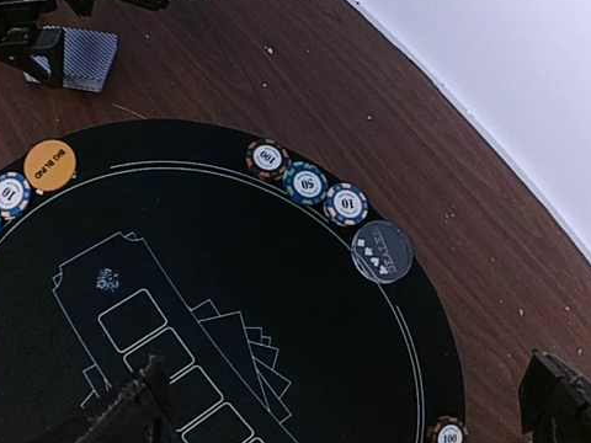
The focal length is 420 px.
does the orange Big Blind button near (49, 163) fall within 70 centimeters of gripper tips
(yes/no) yes
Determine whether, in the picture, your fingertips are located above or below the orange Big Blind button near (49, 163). below
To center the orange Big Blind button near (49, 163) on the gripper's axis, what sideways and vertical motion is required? left 25.3 centimeters and down 2.9 centimeters
